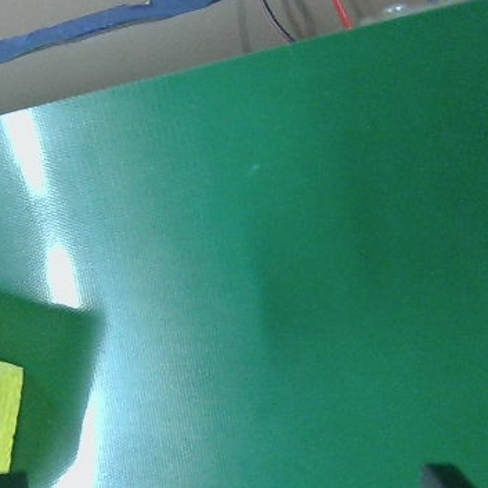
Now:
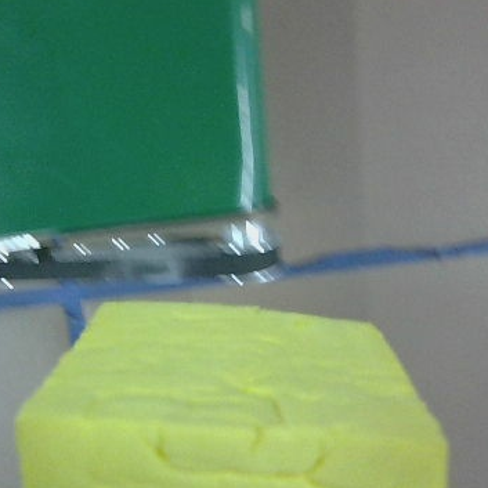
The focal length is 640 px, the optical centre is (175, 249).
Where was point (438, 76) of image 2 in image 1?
out of view
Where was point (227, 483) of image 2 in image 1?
moved
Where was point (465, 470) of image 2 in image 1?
out of view
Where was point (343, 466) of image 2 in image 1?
moved
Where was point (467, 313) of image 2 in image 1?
out of view
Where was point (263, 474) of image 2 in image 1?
moved
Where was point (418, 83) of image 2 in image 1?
out of view
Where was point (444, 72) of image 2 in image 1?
out of view
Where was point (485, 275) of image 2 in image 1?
out of view
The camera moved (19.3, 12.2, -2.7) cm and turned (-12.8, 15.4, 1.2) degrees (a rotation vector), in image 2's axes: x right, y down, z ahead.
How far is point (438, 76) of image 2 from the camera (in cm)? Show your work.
In image 1: out of view, so can't triangulate
Depth by eye ≈ 29.3 cm
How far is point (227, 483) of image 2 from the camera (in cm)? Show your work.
In image 1: it moved, so can't triangulate
Depth by eye ≈ 8.7 cm
